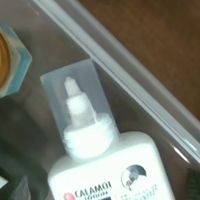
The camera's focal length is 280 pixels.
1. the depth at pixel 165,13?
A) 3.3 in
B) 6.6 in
B) 6.6 in
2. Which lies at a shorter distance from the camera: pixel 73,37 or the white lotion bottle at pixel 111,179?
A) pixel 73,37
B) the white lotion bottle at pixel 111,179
B) the white lotion bottle at pixel 111,179
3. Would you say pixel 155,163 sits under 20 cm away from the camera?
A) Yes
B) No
A) Yes
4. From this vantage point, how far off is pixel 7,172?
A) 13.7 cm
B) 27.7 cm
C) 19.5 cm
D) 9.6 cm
A) 13.7 cm
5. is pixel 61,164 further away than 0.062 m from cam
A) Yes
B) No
A) Yes
